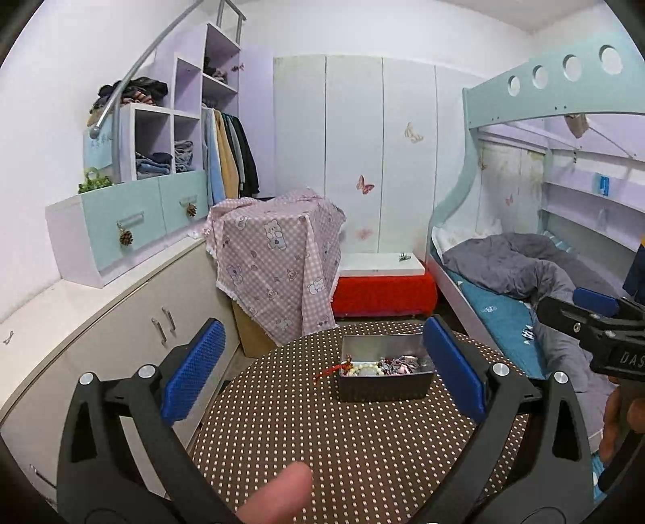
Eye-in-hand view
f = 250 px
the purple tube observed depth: no purple tube in this image
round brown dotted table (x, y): (343, 443)
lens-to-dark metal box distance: 312 millimetres
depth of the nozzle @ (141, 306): no nozzle in this image
